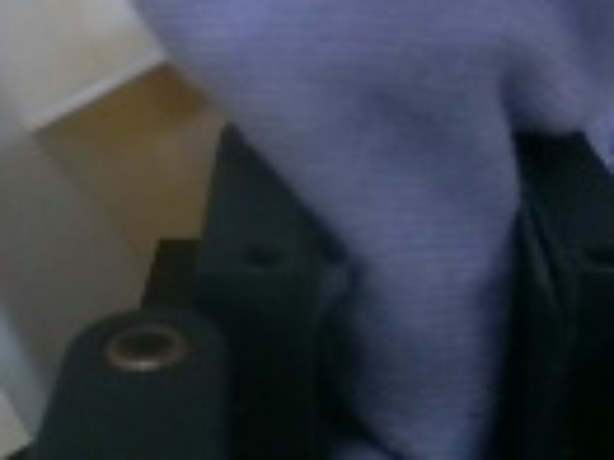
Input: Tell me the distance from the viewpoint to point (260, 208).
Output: About 8.4cm
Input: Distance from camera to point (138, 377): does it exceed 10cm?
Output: Nope
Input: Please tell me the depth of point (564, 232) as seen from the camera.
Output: About 8.1cm
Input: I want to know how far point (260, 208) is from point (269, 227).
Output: About 0.3cm
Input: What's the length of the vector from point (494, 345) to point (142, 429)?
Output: About 3.6cm
